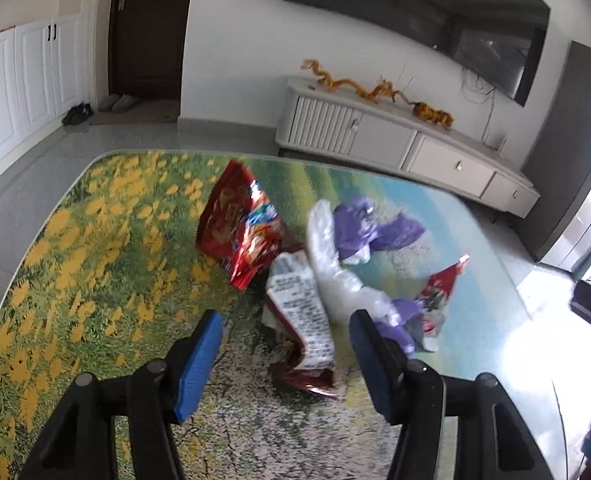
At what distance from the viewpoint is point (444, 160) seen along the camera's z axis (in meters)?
1.182

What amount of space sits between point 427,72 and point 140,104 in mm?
2042

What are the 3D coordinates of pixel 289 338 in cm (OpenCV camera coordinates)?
(-0.3, 5.4, 13.7)

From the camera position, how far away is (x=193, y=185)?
0.887 feet

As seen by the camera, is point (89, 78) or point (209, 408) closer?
point (209, 408)

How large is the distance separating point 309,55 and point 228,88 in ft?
1.514

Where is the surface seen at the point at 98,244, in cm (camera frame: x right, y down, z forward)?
(-17.6, 0.3, 18.8)

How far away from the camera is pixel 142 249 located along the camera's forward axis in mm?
198

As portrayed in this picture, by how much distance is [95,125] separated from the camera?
1347mm

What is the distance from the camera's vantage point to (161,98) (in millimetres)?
1720

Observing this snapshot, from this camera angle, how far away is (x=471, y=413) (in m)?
0.053

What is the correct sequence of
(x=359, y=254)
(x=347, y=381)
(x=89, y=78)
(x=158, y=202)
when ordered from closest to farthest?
1. (x=347, y=381)
2. (x=359, y=254)
3. (x=158, y=202)
4. (x=89, y=78)

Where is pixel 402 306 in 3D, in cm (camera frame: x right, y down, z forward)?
(7.8, 4.8, 17.7)

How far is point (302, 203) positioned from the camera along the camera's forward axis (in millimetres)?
285

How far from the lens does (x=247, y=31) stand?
3.247 feet

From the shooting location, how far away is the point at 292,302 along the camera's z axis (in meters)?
0.158

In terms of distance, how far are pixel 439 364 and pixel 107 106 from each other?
2.395 meters

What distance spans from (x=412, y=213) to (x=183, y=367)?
12.74 inches

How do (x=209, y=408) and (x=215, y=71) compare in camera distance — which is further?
(x=215, y=71)

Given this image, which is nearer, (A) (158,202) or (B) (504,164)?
(A) (158,202)

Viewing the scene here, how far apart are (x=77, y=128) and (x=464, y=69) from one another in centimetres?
259.0

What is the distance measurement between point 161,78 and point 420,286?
7.297ft

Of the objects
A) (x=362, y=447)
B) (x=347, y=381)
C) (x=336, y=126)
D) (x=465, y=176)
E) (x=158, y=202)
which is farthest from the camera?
(x=465, y=176)
